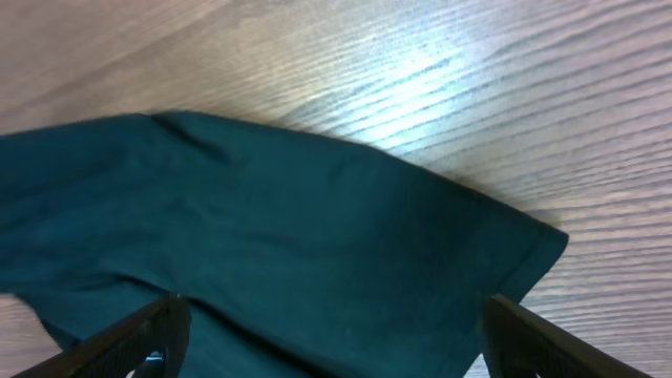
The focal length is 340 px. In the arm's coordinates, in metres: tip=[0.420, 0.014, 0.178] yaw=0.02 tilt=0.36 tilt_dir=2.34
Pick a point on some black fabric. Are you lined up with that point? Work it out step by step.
Black fabric: pixel (337, 256)
Going straight down, the gripper lands at: (392, 195)
Error right in the image: about -0.045 m
Error up in the image: about -0.057 m
Image right, in the arm's axes = (cos(yaw), sin(yaw)) = (cos(0.02), sin(0.02)) = (1.000, 0.020)
Image up, in the arm's axes = (-sin(yaw), cos(yaw)) = (-0.020, 1.000)
Move = error right * image right + error up * image up = -0.045 * (1.000, 0.020) + (-0.057) * (-0.020, 1.000) = (-0.044, -0.058) m
Goal = tip + move = (0.420, 0.014) + (-0.044, -0.058) = (0.376, -0.044) m
Length of the move = sqrt((-0.044)^2 + (-0.058)^2) = 0.073 m
Lined up (within 0.02 m)? 0.073 >= 0.02, so no
